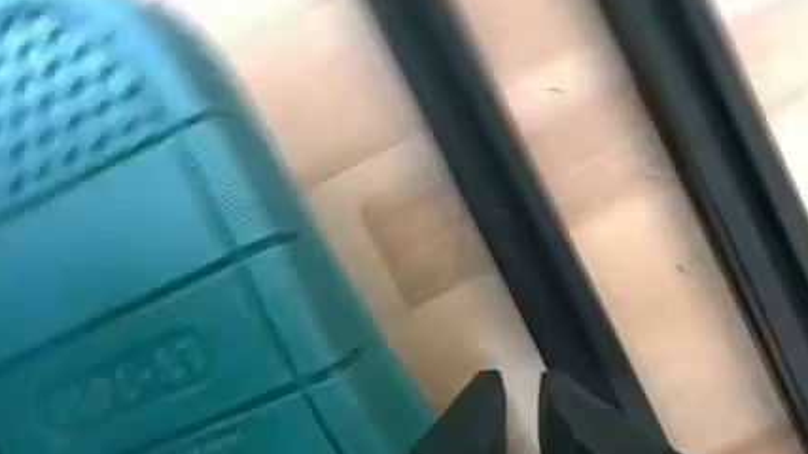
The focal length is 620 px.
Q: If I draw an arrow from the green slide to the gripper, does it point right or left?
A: Right.
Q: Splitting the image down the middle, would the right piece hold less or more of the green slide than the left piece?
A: Less.
